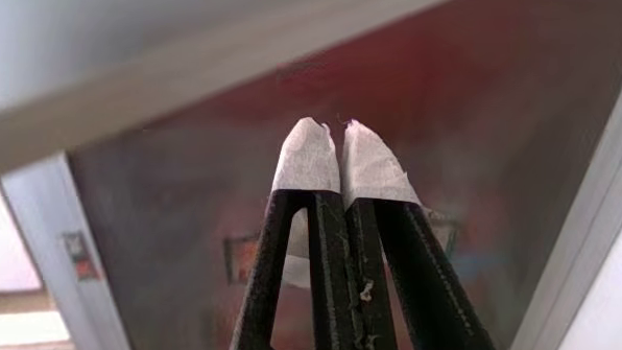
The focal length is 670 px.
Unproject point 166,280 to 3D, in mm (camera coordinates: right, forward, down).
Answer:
(-181, 836, 131)

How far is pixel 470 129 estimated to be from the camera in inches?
27.61

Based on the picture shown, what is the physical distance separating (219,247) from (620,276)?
496 millimetres

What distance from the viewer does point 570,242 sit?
856 mm

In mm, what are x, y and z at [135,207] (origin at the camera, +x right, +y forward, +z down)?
(-194, 734, 35)

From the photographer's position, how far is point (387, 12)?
1.298ft

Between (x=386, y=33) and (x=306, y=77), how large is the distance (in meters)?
0.084

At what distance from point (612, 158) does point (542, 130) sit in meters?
0.097

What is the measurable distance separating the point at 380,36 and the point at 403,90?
6.9 centimetres

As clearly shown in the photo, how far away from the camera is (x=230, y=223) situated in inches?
30.43

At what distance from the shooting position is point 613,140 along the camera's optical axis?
727mm

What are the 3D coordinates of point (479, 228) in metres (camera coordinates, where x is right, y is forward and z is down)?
(0.200, 0.825, 0.064)

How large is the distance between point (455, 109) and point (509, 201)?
171mm

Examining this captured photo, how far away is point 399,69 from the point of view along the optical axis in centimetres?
63.6

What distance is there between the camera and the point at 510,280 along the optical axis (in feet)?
2.988

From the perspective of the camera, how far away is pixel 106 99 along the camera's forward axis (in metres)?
0.315

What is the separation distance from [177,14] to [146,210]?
45.9 cm

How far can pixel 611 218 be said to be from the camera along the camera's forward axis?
0.827 metres
